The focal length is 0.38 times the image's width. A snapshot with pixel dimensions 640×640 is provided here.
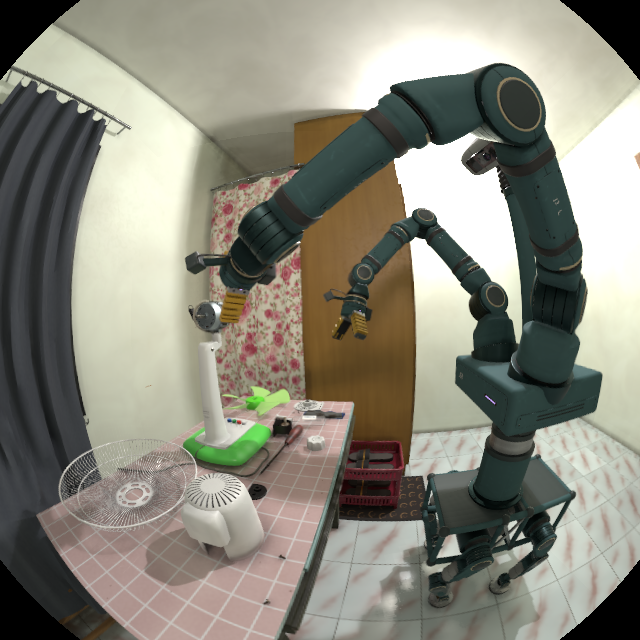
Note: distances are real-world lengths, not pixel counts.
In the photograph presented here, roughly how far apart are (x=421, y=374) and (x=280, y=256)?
1825 millimetres

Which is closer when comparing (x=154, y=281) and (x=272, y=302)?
(x=154, y=281)

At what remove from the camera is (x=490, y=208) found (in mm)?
1589

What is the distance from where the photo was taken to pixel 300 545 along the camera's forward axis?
0.892ft

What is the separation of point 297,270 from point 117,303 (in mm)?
987

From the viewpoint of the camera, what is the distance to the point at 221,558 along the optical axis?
0.731 feet

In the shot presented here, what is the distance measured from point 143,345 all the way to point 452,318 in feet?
6.892

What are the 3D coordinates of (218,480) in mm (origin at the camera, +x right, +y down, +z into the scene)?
(-155, 246, 289)

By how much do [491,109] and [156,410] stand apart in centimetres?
154.5

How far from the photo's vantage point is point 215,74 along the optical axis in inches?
30.34

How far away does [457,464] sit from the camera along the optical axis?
1267 mm

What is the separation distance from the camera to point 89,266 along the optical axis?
680 millimetres

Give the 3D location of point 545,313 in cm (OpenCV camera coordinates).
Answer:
(41.1, -1.2, 30.3)

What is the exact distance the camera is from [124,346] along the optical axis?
0.878m

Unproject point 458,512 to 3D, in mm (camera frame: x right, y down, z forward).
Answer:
(395, 549, 449)

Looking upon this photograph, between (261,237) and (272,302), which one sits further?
(272,302)

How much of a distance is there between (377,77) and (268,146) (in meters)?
1.064

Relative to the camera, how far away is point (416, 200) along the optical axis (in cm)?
175.1

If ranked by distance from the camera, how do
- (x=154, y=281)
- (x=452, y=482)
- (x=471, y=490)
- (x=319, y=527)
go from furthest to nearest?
(x=154, y=281), (x=452, y=482), (x=471, y=490), (x=319, y=527)

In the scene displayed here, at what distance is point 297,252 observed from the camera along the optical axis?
1.356 metres

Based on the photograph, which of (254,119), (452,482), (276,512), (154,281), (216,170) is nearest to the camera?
(276,512)

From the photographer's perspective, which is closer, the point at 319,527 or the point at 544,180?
the point at 544,180

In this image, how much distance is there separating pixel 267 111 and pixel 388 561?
2.636 metres
